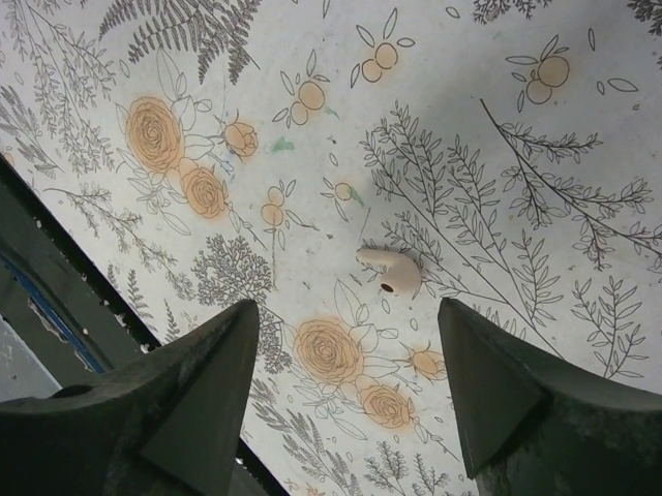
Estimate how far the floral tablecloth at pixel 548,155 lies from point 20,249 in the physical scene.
36.1 cm.
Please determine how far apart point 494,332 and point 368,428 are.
15.7 cm.
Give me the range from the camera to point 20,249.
34.0 cm.
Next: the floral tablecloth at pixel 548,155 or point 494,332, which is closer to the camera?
Point 494,332.
